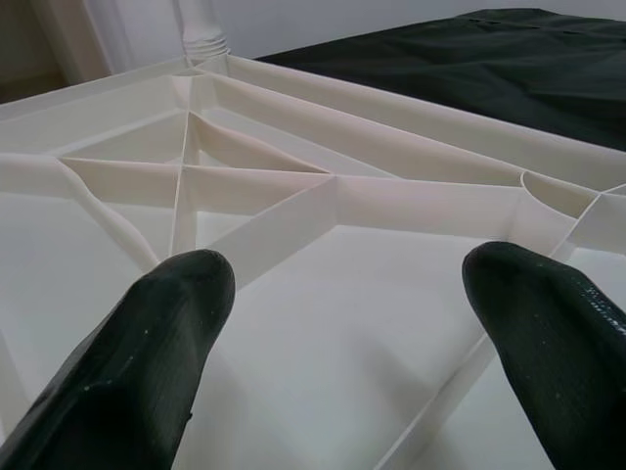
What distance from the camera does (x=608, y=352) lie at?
6.0 cm

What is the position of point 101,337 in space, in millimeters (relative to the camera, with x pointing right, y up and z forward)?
(-33, -16, 62)

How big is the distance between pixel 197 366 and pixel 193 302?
1.6 cm

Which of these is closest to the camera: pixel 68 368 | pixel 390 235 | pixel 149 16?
pixel 68 368

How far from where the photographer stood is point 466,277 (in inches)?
3.99

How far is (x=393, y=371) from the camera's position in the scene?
5.63 inches

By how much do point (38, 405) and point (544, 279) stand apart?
0.085m

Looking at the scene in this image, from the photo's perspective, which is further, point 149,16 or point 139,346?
point 149,16

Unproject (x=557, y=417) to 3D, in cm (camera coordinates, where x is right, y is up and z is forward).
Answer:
(4.4, -3.3, 7.1)

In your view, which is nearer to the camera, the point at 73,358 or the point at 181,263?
the point at 73,358

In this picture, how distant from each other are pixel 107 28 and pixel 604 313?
0.493 metres

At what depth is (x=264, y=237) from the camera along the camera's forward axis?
0.592ft

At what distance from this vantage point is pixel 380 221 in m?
0.204

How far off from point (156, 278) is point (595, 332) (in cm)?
7.6

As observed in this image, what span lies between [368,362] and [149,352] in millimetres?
101

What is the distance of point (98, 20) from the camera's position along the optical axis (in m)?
0.407

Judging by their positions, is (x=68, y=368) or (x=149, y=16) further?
(x=149, y=16)

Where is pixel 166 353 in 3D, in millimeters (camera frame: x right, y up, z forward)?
(-25, -20, 66)

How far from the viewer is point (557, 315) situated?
0.070 m

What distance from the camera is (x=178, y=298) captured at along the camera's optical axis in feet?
0.234

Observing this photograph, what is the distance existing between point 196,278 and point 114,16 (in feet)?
1.463

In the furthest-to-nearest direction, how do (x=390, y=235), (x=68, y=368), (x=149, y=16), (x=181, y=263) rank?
(x=149, y=16), (x=390, y=235), (x=181, y=263), (x=68, y=368)

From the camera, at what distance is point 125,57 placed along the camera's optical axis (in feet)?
1.391
